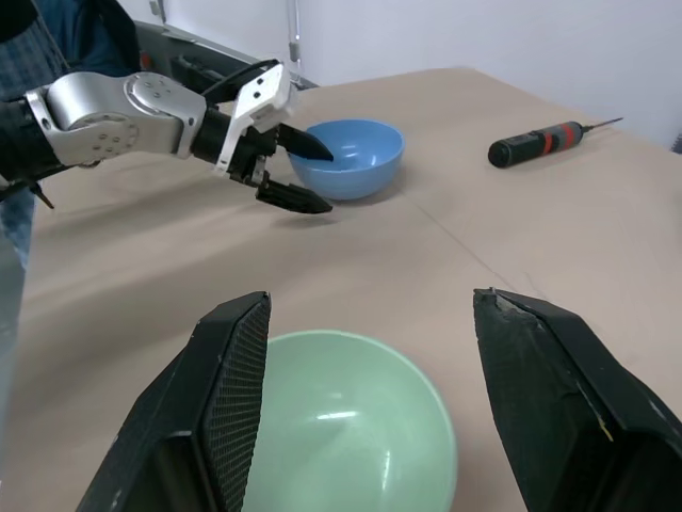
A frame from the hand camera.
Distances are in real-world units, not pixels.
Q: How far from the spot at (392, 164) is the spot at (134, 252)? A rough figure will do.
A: 27 cm.
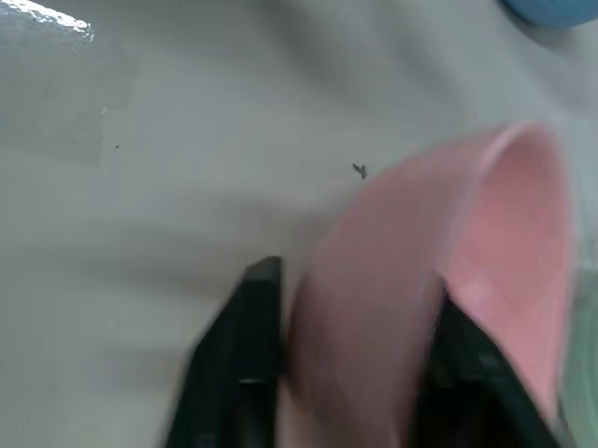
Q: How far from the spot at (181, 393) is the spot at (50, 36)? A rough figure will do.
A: 12 cm.
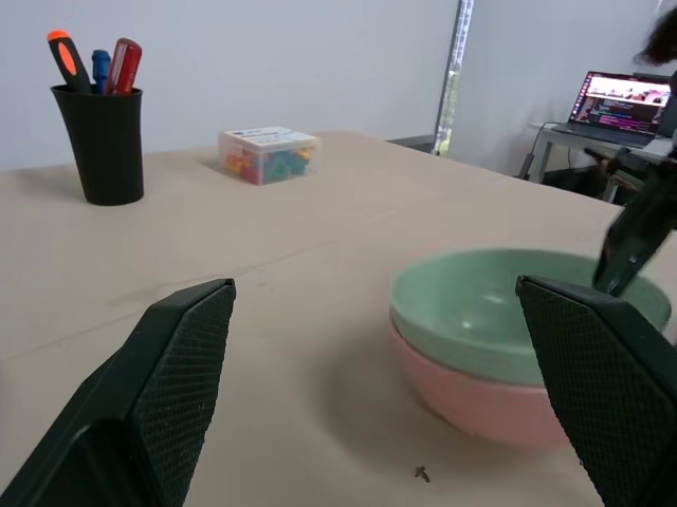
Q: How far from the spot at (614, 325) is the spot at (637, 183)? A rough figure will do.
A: 20 cm.
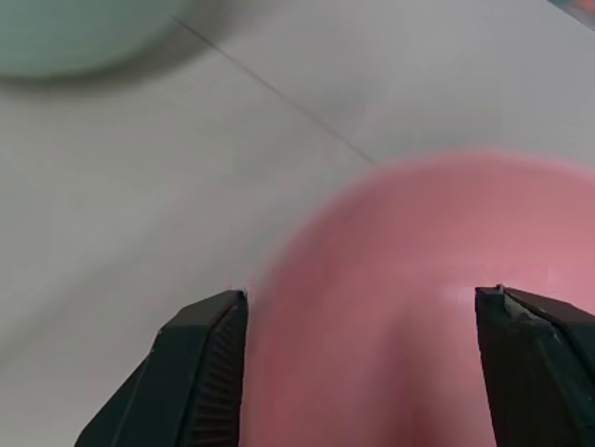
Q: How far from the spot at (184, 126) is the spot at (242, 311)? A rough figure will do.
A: 13 cm.
